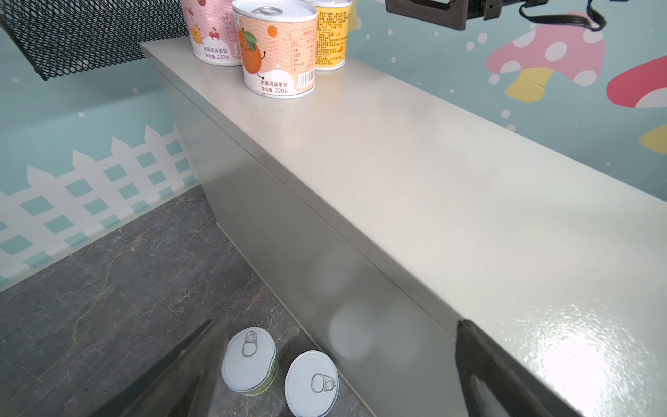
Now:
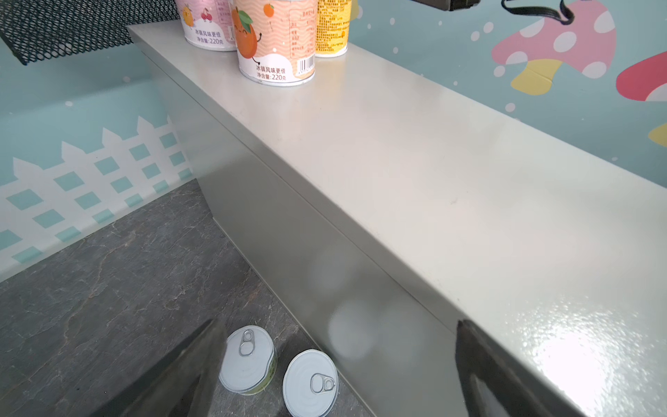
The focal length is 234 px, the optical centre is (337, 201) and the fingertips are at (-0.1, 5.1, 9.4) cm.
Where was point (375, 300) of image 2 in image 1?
[375, 303]
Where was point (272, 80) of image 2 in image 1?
[275, 93]
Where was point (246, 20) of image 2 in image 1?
[251, 40]
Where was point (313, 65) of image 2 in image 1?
[313, 78]
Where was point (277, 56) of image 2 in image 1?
[280, 71]
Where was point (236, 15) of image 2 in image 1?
[242, 35]
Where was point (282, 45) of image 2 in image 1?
[284, 61]
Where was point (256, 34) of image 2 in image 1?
[261, 52]
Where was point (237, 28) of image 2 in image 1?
[242, 46]
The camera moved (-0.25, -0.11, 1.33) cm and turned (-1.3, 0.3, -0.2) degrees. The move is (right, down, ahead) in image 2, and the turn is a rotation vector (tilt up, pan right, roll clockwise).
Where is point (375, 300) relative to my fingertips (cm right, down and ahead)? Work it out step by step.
In image 1: (375, 303)
Lens distortion: small
Without the rotation = (375, 303) rotated by (1.3, -0.3, 0.2) degrees = (373, 297)
Disparity in y = 297 − 300 = -3 px, too small to triangulate
Depth by eye ≈ 15.9 cm
Right of the camera ≈ 2.6 cm
Down from the camera ≈ 6.3 cm
From the fingertips = (right, down, depth) − fingertips = (2.6, 6.3, 15.9) − (-0.1, 5.1, 9.4) = (2.7, 1.2, 6.5) cm
Would closing now pinch that exact spot? no
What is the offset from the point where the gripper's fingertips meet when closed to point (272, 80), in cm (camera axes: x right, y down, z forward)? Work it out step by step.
In image 1: (275, 93)
Lens distortion: small
Without the rotation = (275, 93) rotated by (1.3, -0.3, 0.2) degrees = (273, 86)
Disparity in y = 86 − 80 = 6 px, too small to triangulate
Depth by eye ≈ 21.2 cm
Right of the camera ≈ -5.9 cm
Down from the camera ≈ -10.2 cm
From the fingertips = (right, down, depth) − fingertips = (-5.9, -10.2, 21.2) − (-0.1, 5.1, 9.4) = (-5.8, -15.3, 11.8) cm
Would closing now pinch that exact spot? no
